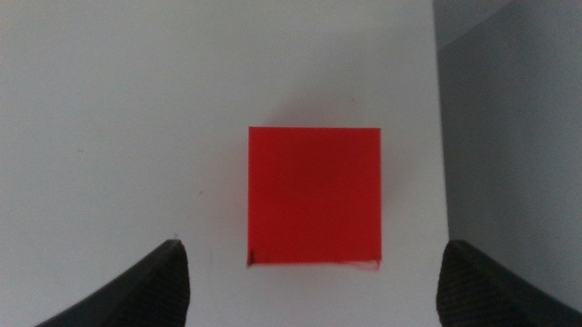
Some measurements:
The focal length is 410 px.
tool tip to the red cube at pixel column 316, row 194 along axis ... 4 centimeters
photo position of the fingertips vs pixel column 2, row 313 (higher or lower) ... higher
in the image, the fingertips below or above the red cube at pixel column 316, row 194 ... below
